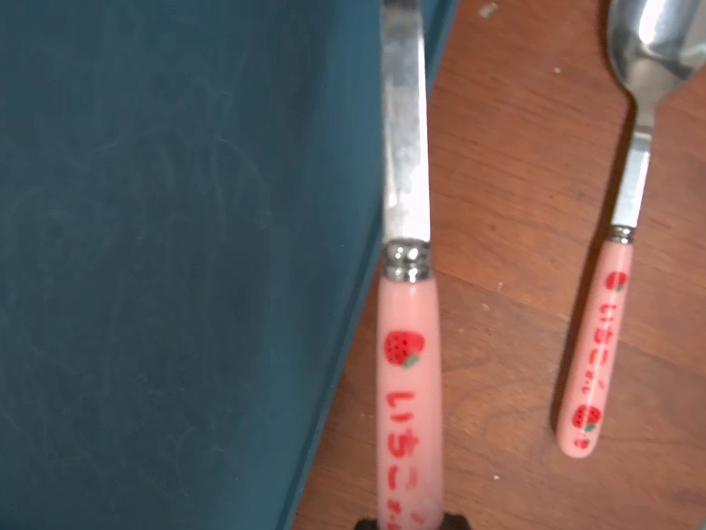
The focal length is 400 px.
Say the depth of the matching spoon at (646, 123).
125 millimetres.
camera to the surface at (360, 413) distance pls
170 millimetres.
Tell which is farther away: the tray at (99, 246) or the surface at (562, 355).
The tray at (99, 246).
